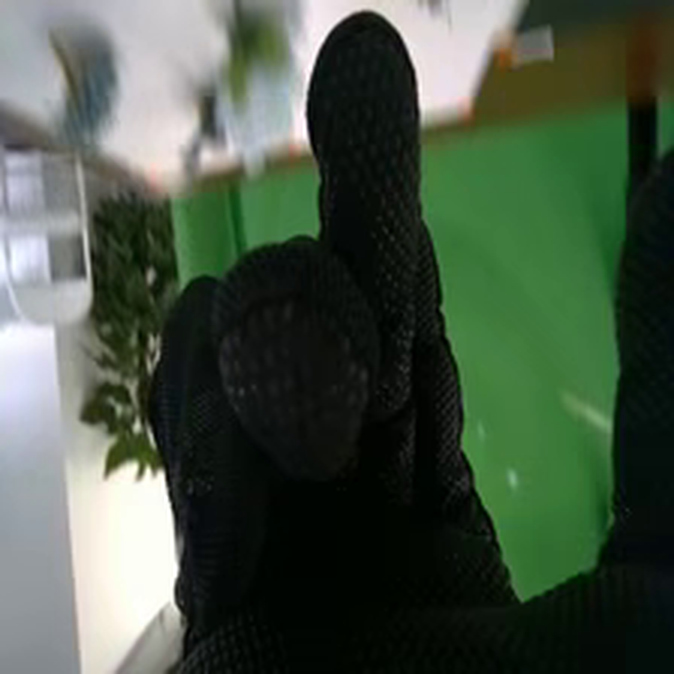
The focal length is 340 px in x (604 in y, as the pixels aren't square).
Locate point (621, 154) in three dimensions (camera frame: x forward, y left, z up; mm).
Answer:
(1060, -886, 318)

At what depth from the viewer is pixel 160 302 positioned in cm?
248.5

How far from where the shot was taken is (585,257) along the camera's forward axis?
3.476 ft

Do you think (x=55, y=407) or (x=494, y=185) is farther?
(x=55, y=407)

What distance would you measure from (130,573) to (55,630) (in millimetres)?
503

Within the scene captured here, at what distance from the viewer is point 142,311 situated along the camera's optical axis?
2.441 meters

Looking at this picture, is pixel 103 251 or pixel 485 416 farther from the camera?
pixel 103 251

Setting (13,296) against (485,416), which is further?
(13,296)

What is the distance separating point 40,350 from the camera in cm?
219.3

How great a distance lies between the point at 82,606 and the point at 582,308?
3.046 meters

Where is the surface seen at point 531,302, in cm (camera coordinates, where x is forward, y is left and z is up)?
(105.9, -59.8, 5.7)

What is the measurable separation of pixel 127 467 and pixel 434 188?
8.903 feet

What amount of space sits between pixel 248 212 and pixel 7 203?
1.831 meters

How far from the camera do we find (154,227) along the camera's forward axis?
7.957 feet

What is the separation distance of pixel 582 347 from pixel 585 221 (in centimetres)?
22.4

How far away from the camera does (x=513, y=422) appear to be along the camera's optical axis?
1.078 metres

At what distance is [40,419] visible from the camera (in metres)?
2.212

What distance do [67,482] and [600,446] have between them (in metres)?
2.913

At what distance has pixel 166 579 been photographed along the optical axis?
10.245 ft

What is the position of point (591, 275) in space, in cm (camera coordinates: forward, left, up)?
(106.3, -79.3, 10.5)

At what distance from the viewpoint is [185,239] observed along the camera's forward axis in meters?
1.301
